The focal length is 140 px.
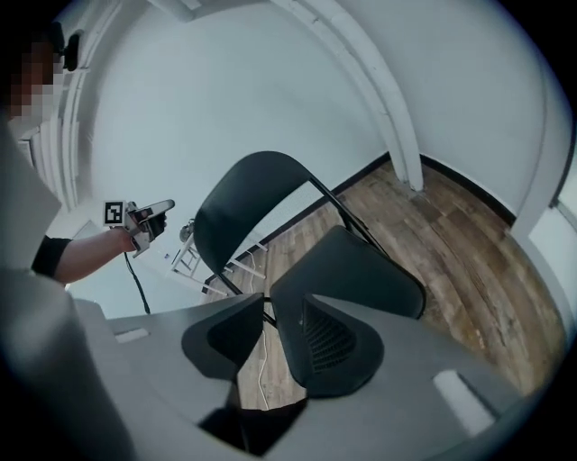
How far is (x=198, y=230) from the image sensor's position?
42.1 centimetres

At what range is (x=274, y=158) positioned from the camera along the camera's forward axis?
37.4 cm

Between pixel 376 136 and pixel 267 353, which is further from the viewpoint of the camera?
pixel 376 136

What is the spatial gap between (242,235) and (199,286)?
8.668 feet

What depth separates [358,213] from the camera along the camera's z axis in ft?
3.14

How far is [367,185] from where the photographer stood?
1042 mm

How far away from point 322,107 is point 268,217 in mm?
1086

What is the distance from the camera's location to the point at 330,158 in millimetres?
1024

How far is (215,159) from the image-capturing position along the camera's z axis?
100.2cm

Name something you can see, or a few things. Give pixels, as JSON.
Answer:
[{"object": "white wall", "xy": [271, 81]}]

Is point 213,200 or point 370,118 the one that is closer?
point 213,200

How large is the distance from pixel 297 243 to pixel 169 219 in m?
1.56

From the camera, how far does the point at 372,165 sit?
1.03 m

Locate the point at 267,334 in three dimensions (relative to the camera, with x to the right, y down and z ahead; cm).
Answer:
(-14.0, 80.2, 85.5)

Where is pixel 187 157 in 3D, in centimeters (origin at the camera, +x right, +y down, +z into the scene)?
(-86.7, -61.5, 95.9)

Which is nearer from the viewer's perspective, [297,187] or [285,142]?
[297,187]

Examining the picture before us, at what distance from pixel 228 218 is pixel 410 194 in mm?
1081

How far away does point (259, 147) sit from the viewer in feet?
3.17
